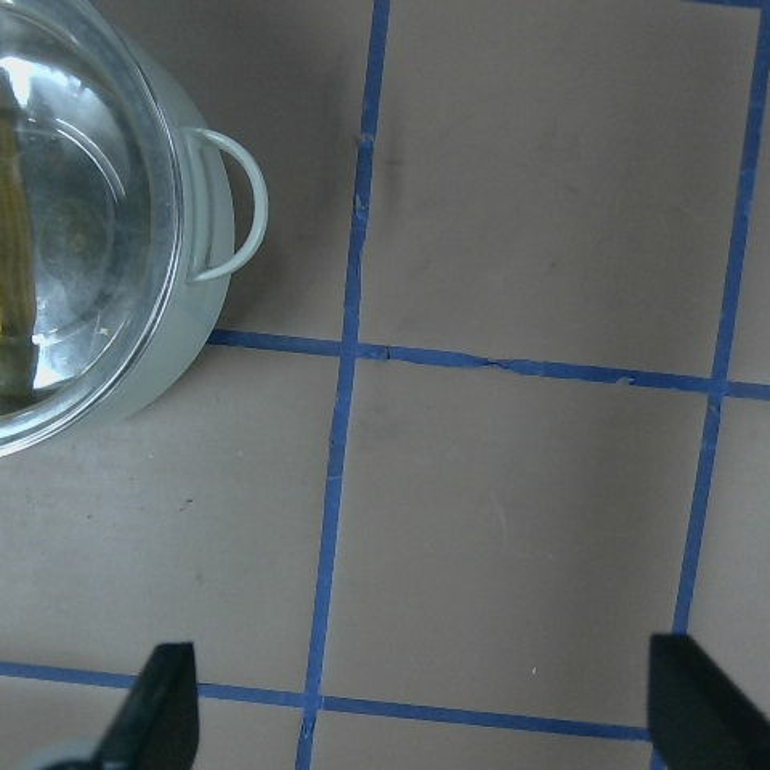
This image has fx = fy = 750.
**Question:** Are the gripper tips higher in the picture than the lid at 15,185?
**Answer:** No.

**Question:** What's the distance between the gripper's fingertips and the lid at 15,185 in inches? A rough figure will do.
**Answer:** 15 inches.

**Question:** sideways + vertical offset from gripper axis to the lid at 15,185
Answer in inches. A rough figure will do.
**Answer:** 8 inches left and 6 inches up.

